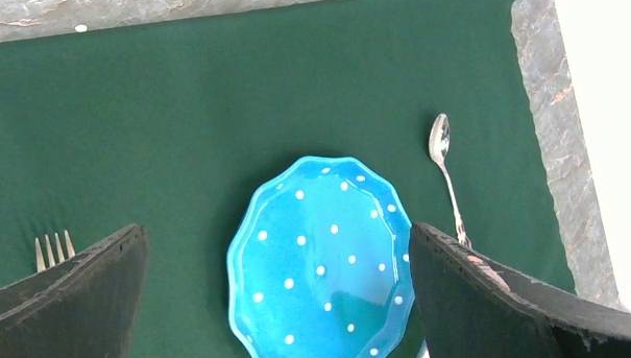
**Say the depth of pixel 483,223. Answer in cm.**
Roughly 53.6 cm from the viewpoint.

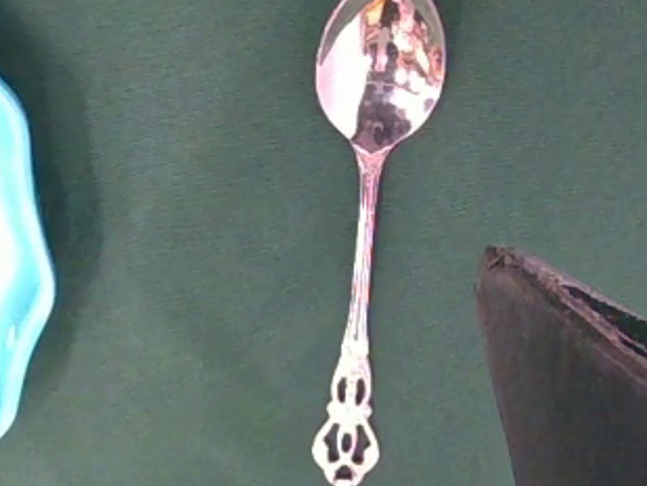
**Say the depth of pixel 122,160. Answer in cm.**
Roughly 26.4 cm from the viewpoint.

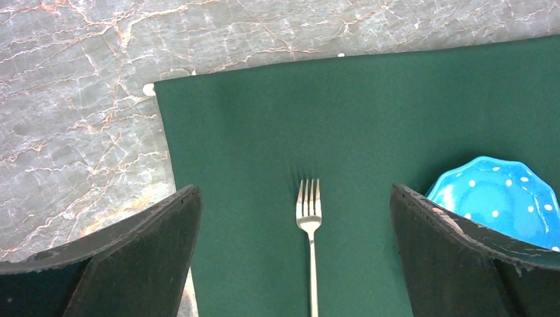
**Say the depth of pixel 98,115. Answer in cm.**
Roughly 32.7 cm from the viewpoint.

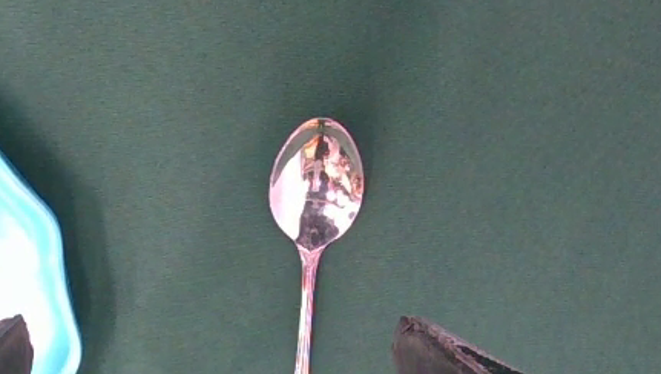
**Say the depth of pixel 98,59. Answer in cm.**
Roughly 24.7 cm from the viewpoint.

